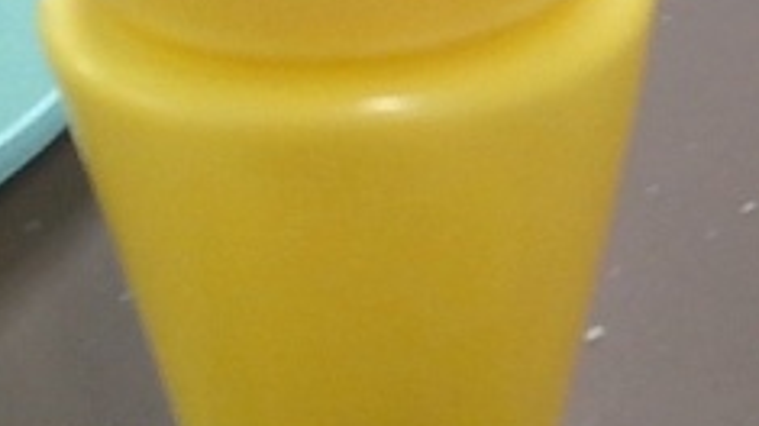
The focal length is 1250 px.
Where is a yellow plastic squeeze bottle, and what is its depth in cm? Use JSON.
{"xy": [343, 17], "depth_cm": 7.7}
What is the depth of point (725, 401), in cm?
22.6
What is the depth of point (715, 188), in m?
0.26
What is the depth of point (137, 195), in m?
0.08
